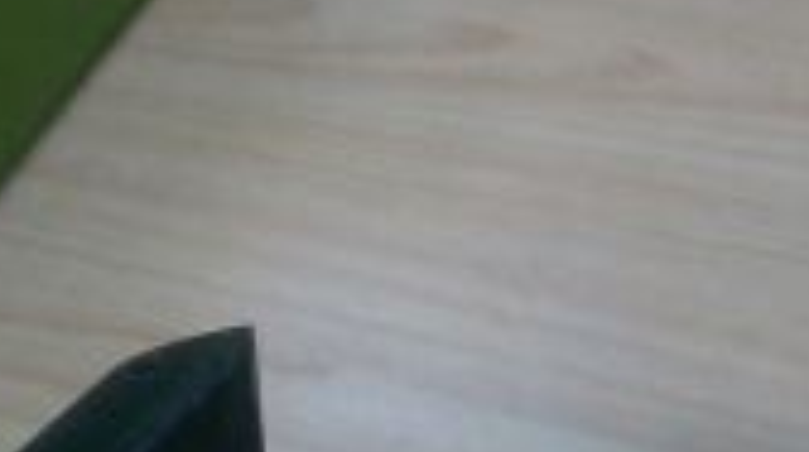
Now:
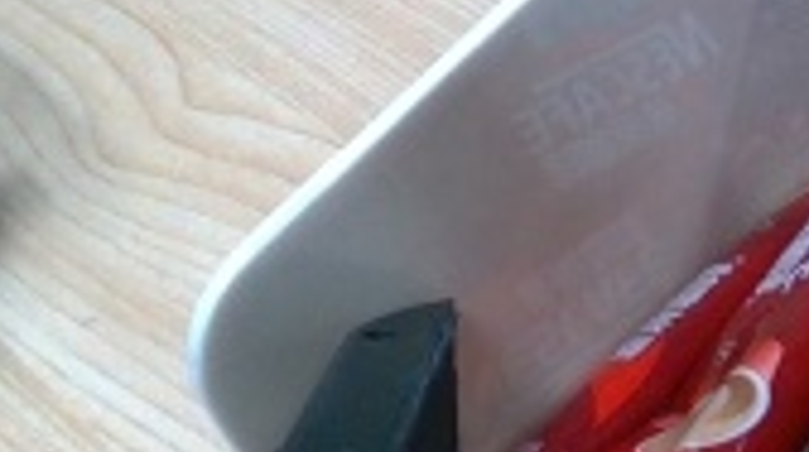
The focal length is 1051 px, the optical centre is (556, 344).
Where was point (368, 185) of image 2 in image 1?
out of view
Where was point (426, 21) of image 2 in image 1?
out of view
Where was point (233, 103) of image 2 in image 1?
out of view
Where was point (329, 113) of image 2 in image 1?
out of view
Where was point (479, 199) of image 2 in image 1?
out of view
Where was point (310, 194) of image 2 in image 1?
out of view
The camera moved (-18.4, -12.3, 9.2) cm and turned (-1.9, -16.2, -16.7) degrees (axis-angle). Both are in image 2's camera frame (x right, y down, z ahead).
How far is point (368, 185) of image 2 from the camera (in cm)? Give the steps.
Match in image 1: out of view, so can't triangulate
Depth by eye ≈ 8.9 cm
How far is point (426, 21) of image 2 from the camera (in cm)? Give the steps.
Match in image 1: out of view, so can't triangulate
Depth by eye ≈ 27.2 cm
